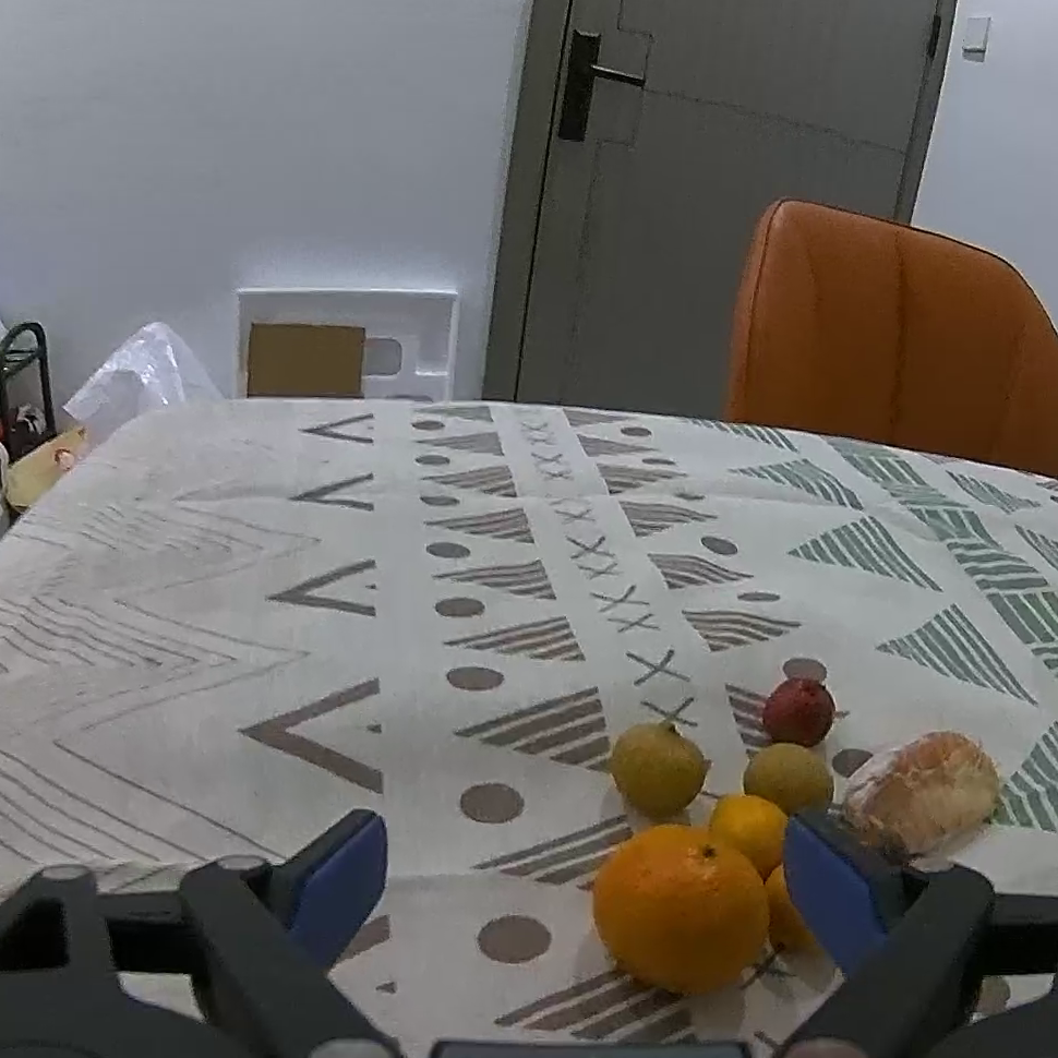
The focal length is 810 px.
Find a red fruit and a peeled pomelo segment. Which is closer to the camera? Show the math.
Red fruit: at (797, 710), depth ~ 26.6 cm
Peeled pomelo segment: at (923, 790), depth ~ 24.1 cm
Compare the depths: 24.1 < 26.6
Closer to the camera: peeled pomelo segment
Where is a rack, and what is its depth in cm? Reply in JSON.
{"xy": [2, 380], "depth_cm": 125.5}
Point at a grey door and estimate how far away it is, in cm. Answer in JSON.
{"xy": [741, 121], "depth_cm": 141.3}
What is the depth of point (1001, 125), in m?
1.21
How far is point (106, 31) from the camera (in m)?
1.06
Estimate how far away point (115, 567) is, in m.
0.30
